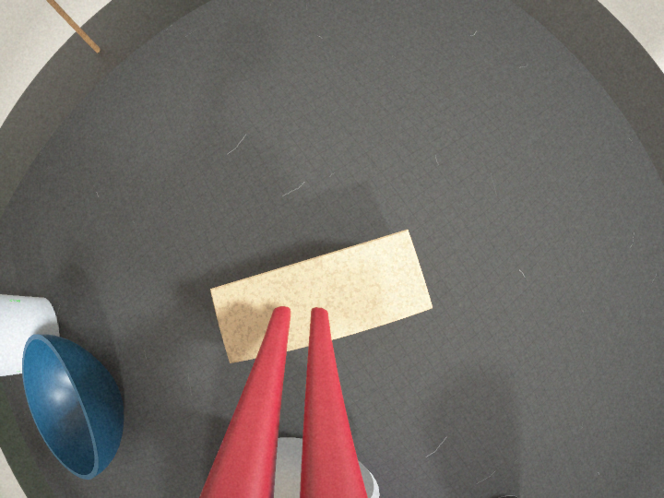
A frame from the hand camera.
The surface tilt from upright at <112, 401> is 29°.
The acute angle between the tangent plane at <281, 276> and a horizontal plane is 0°.
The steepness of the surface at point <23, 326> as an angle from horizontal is 90°.
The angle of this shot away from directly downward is 10°.
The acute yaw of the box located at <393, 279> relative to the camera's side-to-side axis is 16°.
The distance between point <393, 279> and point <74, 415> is 11 inches.
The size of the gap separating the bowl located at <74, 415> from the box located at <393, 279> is 4 inches.
